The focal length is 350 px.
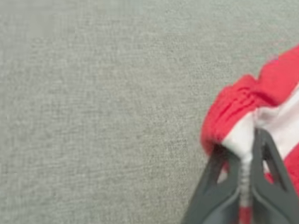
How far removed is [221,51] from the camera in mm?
250

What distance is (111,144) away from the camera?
0.611 feet

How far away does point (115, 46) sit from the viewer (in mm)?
249

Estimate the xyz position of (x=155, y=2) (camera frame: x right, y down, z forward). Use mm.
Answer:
(7, -95, 309)

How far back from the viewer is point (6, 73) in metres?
0.225

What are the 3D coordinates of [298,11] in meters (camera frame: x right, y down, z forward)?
(0.143, -0.099, 0.316)

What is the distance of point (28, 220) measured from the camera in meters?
0.157

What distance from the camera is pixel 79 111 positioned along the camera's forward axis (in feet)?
0.663

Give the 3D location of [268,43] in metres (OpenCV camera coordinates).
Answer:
(0.094, -0.055, 0.263)

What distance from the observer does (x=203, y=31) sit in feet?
0.891

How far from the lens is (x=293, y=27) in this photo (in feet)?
0.938

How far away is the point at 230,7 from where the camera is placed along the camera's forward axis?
1.022 ft

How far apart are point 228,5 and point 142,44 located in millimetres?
114
